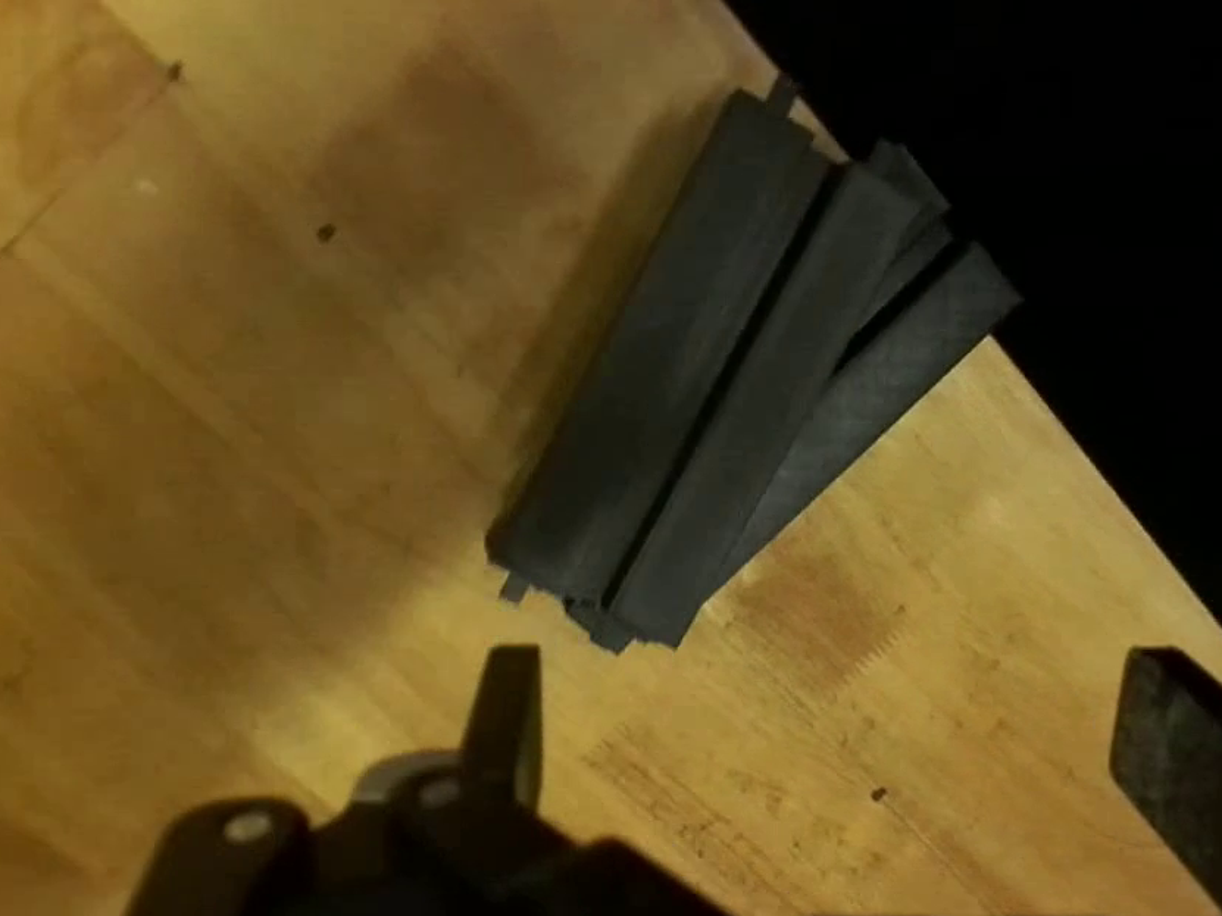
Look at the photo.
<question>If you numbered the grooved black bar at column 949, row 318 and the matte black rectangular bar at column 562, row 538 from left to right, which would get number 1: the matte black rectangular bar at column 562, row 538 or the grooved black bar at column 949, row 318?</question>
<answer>the matte black rectangular bar</answer>
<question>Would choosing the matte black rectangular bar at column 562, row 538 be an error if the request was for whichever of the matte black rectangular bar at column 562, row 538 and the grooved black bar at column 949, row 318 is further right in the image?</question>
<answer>yes</answer>
